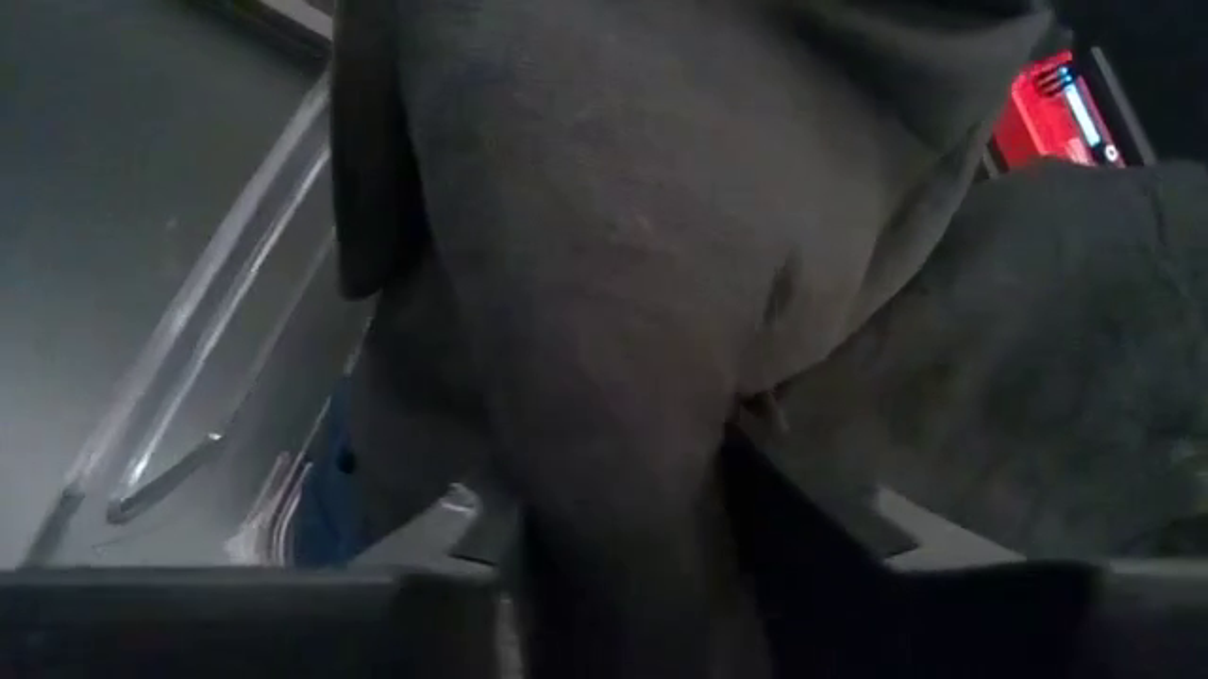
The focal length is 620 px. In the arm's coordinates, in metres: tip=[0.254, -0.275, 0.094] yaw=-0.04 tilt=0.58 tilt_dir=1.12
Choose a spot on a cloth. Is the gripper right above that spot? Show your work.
Cloth: pixel (623, 493)
Going straight down, the gripper lands at: (659, 437)
Error right in the image ≈ -0.015 m
Error up in the image ≈ -0.008 m
Image right, in the arm's axes = (cos(yaw), sin(yaw)) = (cos(-0.04), sin(-0.04)) = (0.999, -0.040)
Image up, in the arm's axes = (-sin(yaw), cos(yaw)) = (0.040, 0.999)
Move = error right × image right + error up × image up = -0.015 × (0.999, -0.040) + (-0.008) × (0.040, 0.999) = (-0.015, -0.007) m
New position = tip + move = (0.254, -0.275) + (-0.015, -0.007) = (0.239, -0.282) m
Length of the move = √((-0.015)² + (-0.007)²) = 0.017 m
Lined up (within 0.02 m)? 0.017 < 0.02, so yes
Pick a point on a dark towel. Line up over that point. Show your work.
Dark towel: pixel (604, 283)
Going straight down, the gripper lands at: (659, 437)
Error right in the image ≈ -0.018 m
Error up in the image ≈ 0.020 m
Image right, in the arm's axes = (cos(yaw), sin(yaw)) = (cos(-0.04), sin(-0.04)) = (0.999, -0.040)
Image up, in the arm's axes = (-sin(yaw), cos(yaw)) = (0.040, 0.999)
Move = error right × image right + error up × image up = -0.018 × (0.999, -0.040) + 0.020 × (0.040, 0.999) = (-0.017, 0.021) m
New position = tip + move = (0.254, -0.275) + (-0.017, 0.021) = (0.237, -0.254) m
Length of the move = √((-0.017)² + 0.021²) = 0.027 m
Lined up to begin with (within 0.02 m)? 0.027 ≥ 0.02, so no
